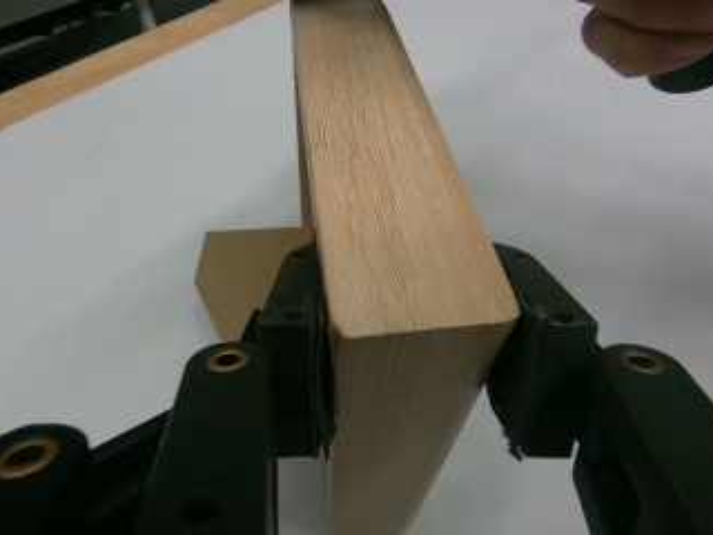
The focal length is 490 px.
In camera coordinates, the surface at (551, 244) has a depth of 23.5 centimeters.
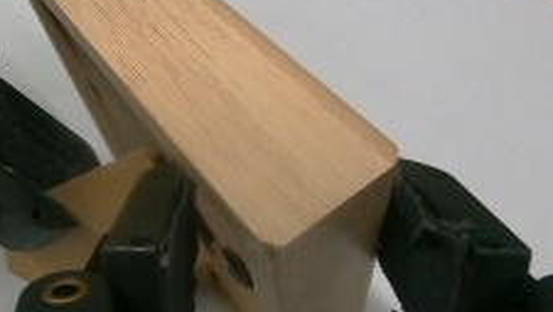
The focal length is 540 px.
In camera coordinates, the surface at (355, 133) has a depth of 8.3 centimeters.
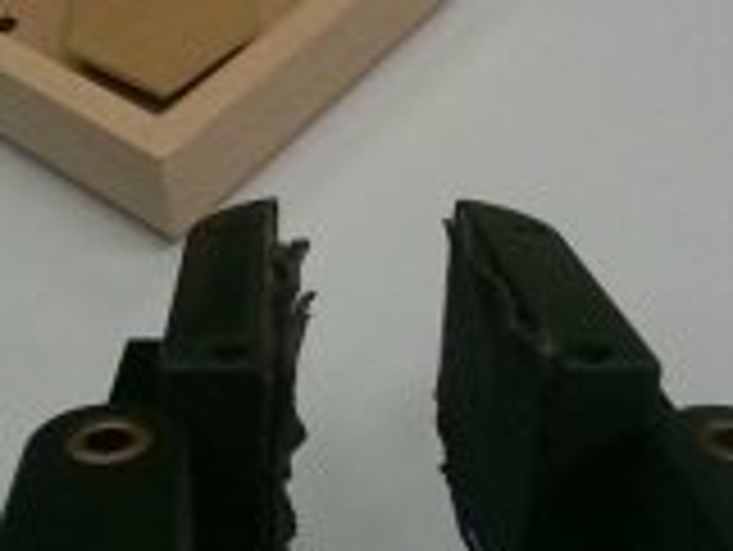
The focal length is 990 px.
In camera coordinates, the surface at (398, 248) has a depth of 21.9 centimeters.
